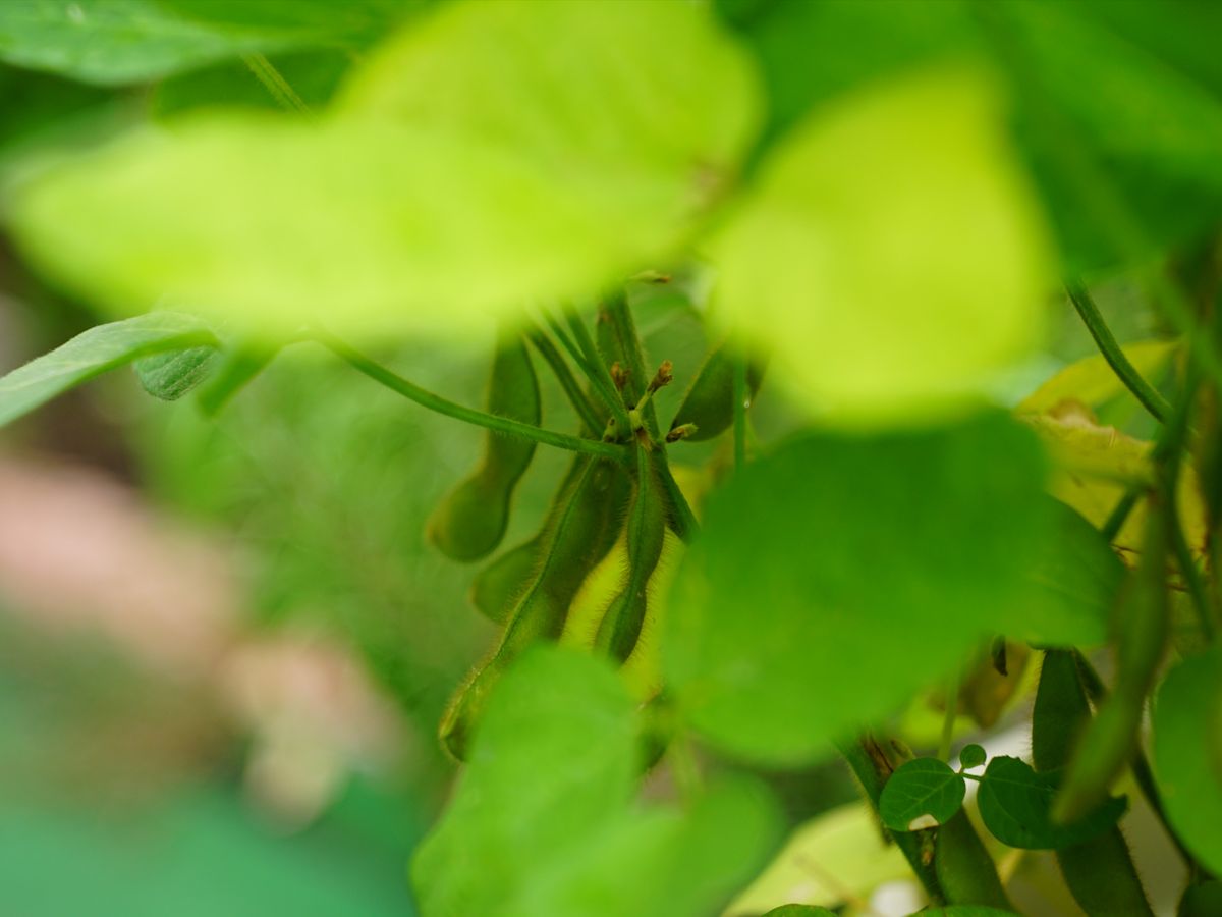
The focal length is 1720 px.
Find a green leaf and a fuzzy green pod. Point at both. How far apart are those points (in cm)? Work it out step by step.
Green leaf: pixel (831, 587), depth ~ 21.1 cm
Fuzzy green pod: pixel (1129, 681), depth ~ 24.4 cm
Difference in the image plane ~ 4.9 cm
Depth difference = 24.4 - 21.1 = 3.3 cm
Straight-line distance = sqrt(difference in the image plane**2 + depth difference**2) = sqrt(4.9**2 + 3.3**2) = 5.9 cm
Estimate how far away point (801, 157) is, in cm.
18.7
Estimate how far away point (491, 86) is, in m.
0.202
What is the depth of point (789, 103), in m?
0.222
